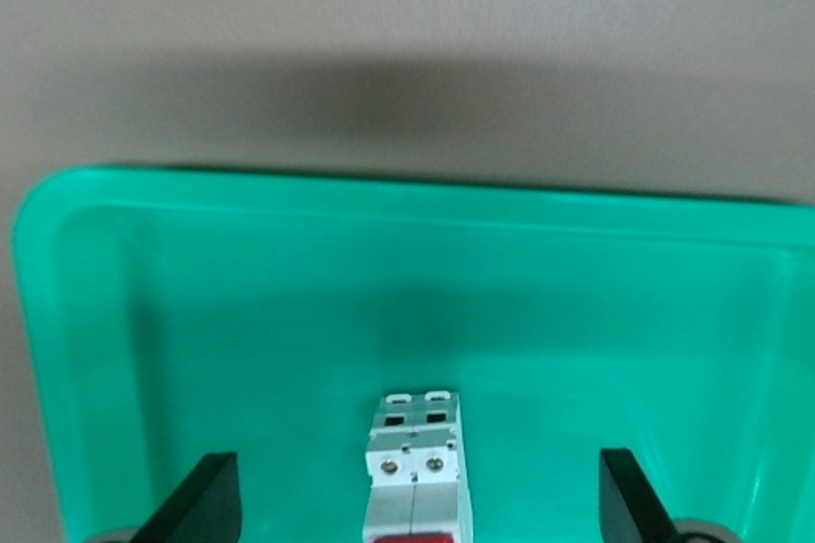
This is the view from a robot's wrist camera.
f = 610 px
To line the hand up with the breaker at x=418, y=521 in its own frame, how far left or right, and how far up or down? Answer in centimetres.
0.4 centimetres left / 4.8 centimetres down
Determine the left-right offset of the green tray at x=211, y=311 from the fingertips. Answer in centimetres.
9.6 centimetres left
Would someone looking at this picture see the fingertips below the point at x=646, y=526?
no
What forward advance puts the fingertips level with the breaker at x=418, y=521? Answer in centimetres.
5.1 centimetres
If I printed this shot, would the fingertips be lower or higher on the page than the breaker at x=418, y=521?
higher
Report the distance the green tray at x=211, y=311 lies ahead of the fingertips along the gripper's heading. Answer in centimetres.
10.4 centimetres
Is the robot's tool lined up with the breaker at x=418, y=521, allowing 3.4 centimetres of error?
no
